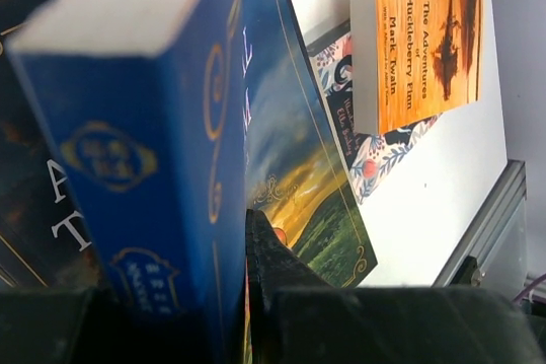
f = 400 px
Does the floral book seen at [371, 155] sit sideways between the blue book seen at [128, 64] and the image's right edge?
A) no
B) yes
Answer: B
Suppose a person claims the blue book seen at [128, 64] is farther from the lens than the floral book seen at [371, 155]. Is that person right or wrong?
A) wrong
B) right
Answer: A
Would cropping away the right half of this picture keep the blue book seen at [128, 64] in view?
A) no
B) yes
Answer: B
